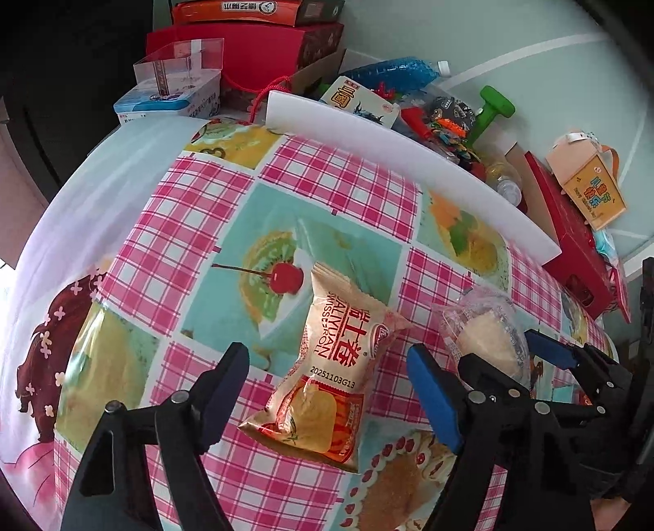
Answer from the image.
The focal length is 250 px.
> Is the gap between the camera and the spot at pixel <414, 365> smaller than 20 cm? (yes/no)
yes
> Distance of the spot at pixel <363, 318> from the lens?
about 11.6 cm
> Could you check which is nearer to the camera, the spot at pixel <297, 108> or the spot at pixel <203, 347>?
the spot at pixel <203, 347>
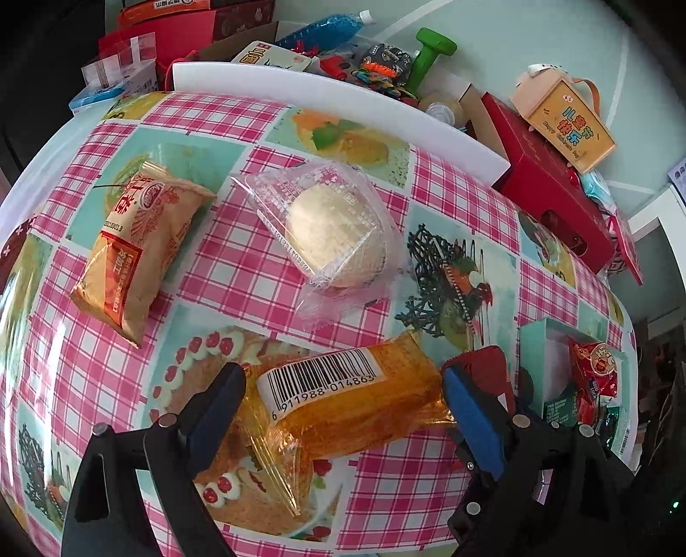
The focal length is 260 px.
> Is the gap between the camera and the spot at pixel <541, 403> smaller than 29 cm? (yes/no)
yes
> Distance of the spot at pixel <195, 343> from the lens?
about 12.2 cm
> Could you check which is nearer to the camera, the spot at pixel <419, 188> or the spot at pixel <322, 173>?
the spot at pixel <322, 173>
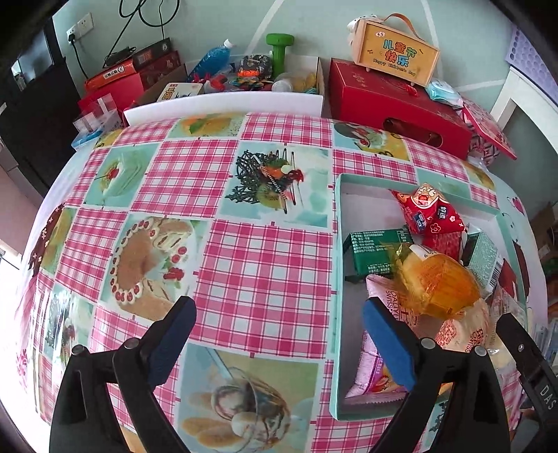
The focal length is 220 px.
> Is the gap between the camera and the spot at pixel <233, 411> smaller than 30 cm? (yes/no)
yes
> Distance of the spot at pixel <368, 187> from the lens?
about 22.2 cm
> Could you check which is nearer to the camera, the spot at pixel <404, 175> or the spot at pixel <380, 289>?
the spot at pixel <380, 289>
